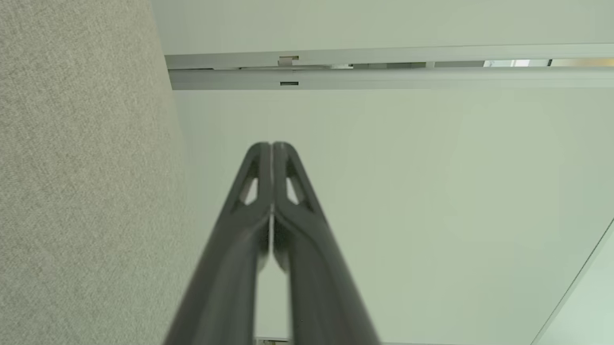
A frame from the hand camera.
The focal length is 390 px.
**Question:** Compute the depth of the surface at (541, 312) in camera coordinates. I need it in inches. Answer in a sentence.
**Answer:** The camera sees the surface at (541, 312) at a depth of 50.1 in.

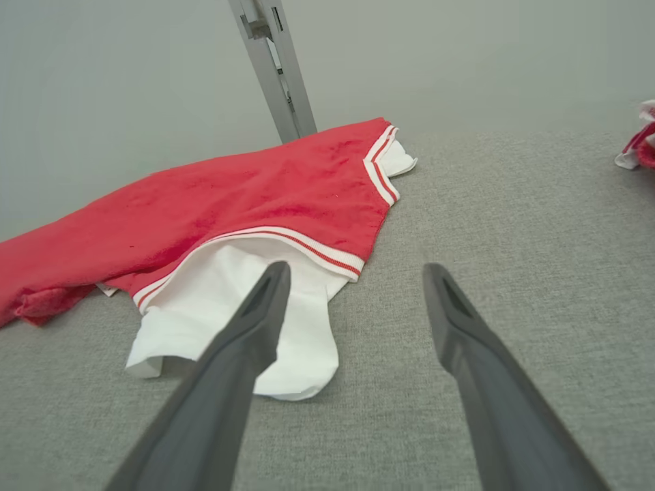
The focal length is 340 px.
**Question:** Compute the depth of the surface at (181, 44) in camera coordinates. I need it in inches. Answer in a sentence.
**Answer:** The camera sees the surface at (181, 44) at a depth of 23.2 in.

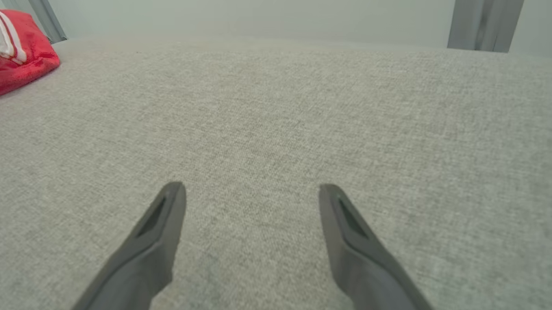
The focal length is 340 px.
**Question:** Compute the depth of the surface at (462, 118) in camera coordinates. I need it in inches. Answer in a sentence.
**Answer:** The camera sees the surface at (462, 118) at a depth of 6.4 in.

